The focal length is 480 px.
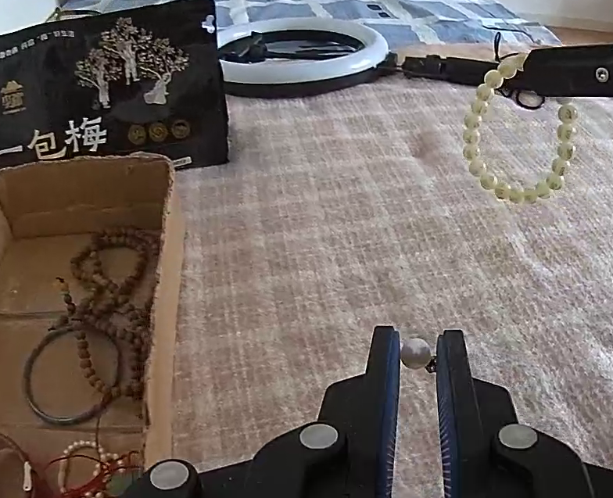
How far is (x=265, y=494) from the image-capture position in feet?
0.213

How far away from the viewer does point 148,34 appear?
1.090 feet

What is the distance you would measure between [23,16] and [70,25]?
0.671 m

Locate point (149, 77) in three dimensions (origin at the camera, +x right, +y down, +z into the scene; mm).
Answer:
(-131, -133, 357)

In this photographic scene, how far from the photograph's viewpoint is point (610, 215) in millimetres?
346

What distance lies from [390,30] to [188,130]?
46.0 centimetres

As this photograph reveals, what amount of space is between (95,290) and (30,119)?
0.170 meters

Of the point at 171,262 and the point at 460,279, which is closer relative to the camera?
the point at 171,262

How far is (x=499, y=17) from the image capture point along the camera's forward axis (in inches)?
31.22

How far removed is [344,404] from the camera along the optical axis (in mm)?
88

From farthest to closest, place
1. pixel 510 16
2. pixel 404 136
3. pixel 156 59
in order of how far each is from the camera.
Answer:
1. pixel 510 16
2. pixel 404 136
3. pixel 156 59

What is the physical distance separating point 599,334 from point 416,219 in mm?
157

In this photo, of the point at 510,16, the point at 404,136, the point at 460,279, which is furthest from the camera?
the point at 510,16

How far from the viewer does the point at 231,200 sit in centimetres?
37.4

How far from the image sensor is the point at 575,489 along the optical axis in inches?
2.19

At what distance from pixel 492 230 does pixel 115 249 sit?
27.8 centimetres

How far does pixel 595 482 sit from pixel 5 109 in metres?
0.442

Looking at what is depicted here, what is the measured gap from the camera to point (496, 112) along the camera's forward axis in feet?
1.551

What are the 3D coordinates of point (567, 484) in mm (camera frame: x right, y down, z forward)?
(36, 36, 57)

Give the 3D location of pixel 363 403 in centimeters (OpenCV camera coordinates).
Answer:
(1.0, 2.9, 8.7)

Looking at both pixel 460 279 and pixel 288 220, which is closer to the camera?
pixel 460 279

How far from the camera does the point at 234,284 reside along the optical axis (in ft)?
1.031

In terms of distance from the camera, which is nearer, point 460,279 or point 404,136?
point 460,279
